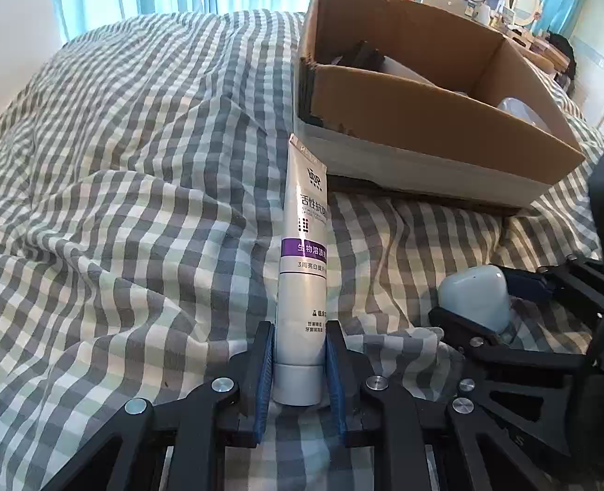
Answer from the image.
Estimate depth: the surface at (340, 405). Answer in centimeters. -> 7 centimeters
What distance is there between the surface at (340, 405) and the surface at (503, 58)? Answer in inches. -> 14 inches
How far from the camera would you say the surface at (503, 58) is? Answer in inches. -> 8 inches
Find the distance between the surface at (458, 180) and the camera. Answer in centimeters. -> 18 centimeters
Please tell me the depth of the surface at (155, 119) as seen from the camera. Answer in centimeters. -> 21 centimeters
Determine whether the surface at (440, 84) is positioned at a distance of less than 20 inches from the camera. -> yes
